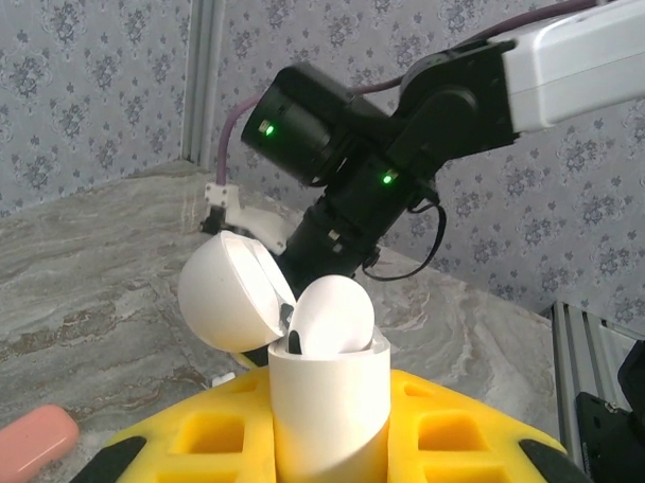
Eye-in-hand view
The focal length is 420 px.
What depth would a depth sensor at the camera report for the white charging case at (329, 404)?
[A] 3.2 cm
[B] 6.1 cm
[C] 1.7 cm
[B]
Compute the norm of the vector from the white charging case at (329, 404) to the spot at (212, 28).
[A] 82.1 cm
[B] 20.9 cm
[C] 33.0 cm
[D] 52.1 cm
[A]
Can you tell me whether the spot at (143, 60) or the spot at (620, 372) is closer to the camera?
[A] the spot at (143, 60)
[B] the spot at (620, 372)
[B]
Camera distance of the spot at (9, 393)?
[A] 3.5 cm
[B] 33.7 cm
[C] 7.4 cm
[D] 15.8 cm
[B]
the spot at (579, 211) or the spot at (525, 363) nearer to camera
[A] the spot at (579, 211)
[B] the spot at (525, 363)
[B]
